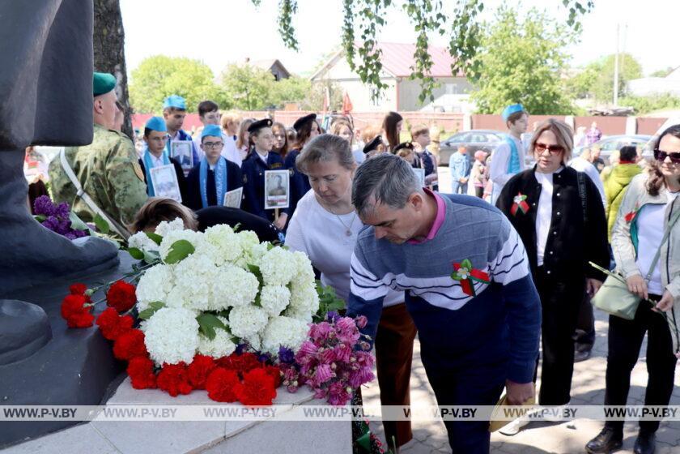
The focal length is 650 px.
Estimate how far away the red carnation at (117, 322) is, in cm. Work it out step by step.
Edges: (102, 335), (131, 315)
Real span: about 11.6 cm
Apparent span = sqrt((131 - 102)^2 + (335 - 315)^2) = 35 px
Depth = focal length * real span / apparent span = 650 * 11.6 / 35 = 215.4 cm
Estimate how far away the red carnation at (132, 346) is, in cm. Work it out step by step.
Edges: (112, 350), (144, 340)
Real span: about 10.6 cm
Apparent span = sqrt((144 - 112)^2 + (350 - 340)^2) = 34 px
Depth = focal length * real span / apparent span = 650 * 10.6 / 34 = 202.6 cm
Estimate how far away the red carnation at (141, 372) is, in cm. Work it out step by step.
Edges: (141, 356), (141, 389)
Real span: about 10.5 cm
Apparent span = 389 - 356 = 33 px
Depth = focal length * real span / apparent span = 650 * 10.5 / 33 = 206.8 cm
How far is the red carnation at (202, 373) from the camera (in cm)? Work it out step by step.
Edges: (208, 356), (192, 389)
Real span: about 11.4 cm
Apparent span = sqrt((208 - 192)^2 + (389 - 356)^2) = 37 px
Depth = focal length * real span / apparent span = 650 * 11.4 / 37 = 200.3 cm
